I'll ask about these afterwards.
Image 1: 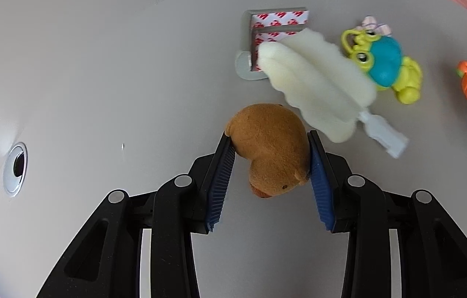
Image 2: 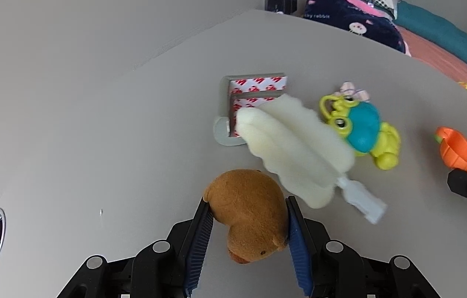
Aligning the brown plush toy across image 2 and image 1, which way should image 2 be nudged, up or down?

up

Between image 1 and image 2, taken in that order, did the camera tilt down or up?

up

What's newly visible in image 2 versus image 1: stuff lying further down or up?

up

